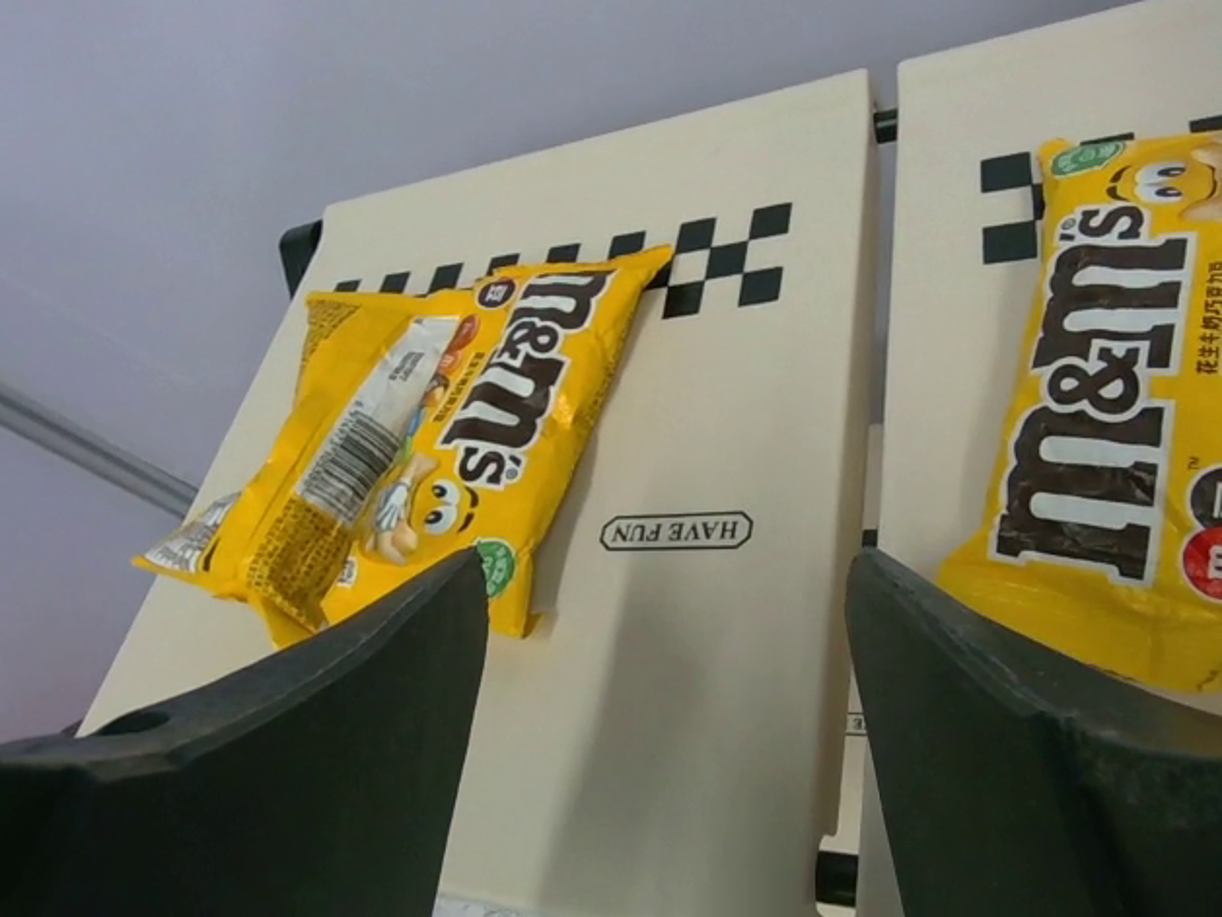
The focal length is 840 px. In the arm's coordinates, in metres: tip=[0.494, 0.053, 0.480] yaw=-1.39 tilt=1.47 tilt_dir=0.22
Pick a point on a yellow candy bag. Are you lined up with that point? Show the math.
Yellow candy bag: pixel (1145, 557)
Where the gripper would land if lowered vertically: (747, 646)
Error right in the image ≈ 0.078 m
Error up in the image ≈ -0.003 m
Image right, in the arm's axes = (cos(yaw), sin(yaw)) = (cos(-1.39), sin(-1.39)) = (0.180, -0.984)
Image up, in the arm's axes = (-sin(yaw), cos(yaw)) = (0.984, 0.180)
Move = error right × image right + error up × image up = 0.078 × (0.180, -0.984) + (-0.003) × (0.984, 0.180) = (0.011, -0.077) m
Target = tip + move = (0.494, 0.053) + (0.011, -0.077) = (0.505, -0.024) m
Length of the move = √(0.011² + (-0.077)²) = 0.078 m
Lined up (within 0.02 m)? 0.078 ≥ 0.02, so no
